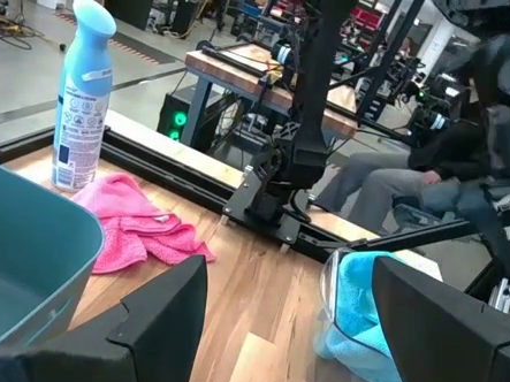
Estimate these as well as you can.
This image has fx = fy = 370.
**how to center the jaws on the light blue towel @ <351, 343>? left or right, up or down, how much
In inches, please. Number only. Use signs: + is right and up.**
[3.1, -7.6]

**You're trying to reach the pink towel @ <146, 230>. Move left or right?**
left

**Tell me the distance from the viewpoint to the pink towel @ <146, 230>. In inches, please. Number only.**
19.1

